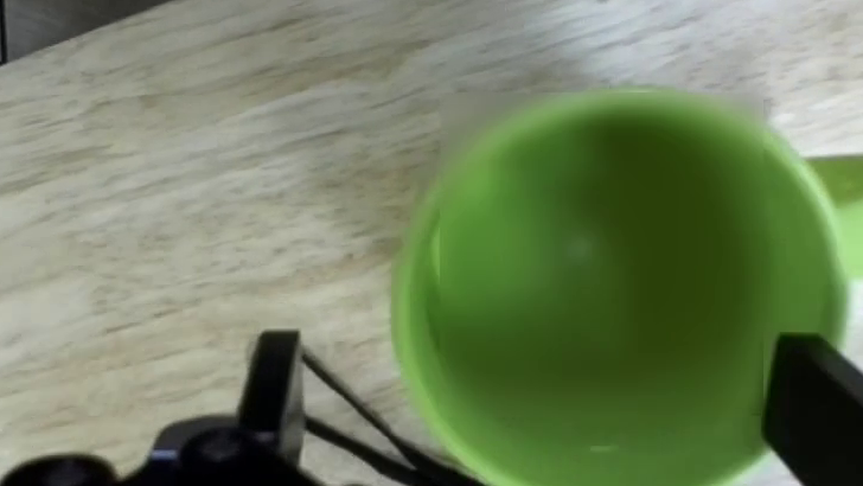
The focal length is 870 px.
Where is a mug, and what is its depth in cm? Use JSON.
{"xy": [633, 240], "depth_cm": 24.5}
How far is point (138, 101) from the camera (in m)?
0.26
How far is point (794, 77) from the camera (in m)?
0.24
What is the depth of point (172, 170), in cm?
26.3
